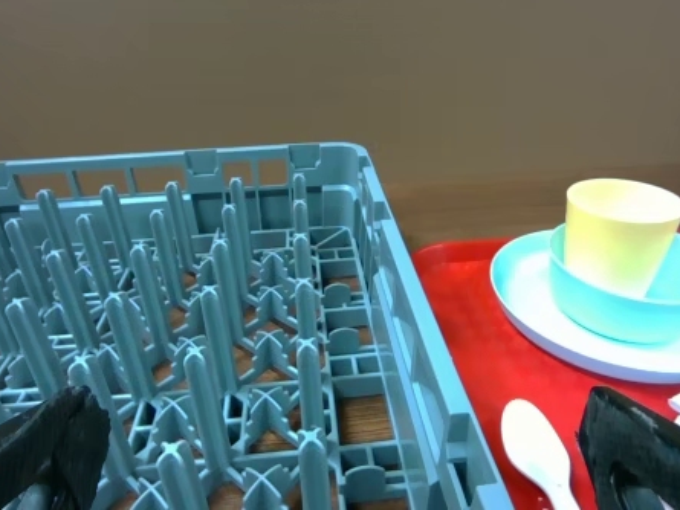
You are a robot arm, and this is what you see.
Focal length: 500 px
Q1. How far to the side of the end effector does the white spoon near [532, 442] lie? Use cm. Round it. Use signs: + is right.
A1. 11

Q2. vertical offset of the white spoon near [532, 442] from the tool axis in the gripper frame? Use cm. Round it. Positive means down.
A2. 15

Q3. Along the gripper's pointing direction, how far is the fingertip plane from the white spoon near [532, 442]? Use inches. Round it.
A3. 5

